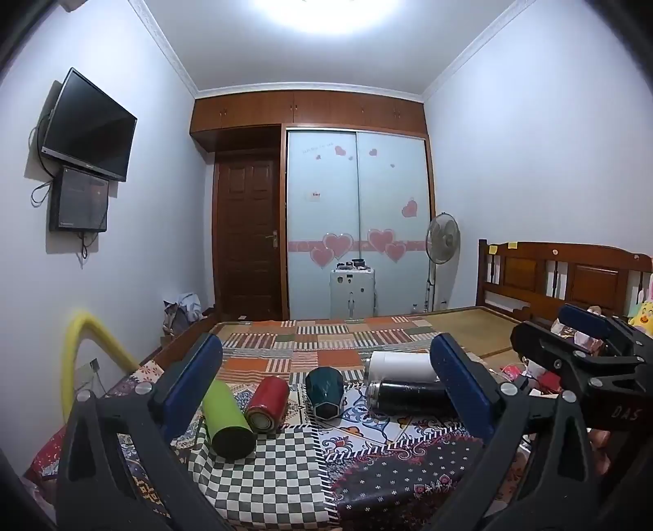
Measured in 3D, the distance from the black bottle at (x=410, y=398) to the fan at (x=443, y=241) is 181.2cm.
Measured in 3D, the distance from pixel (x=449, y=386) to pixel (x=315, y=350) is 109.6cm.
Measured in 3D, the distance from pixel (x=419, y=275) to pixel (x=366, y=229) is 73.7cm.
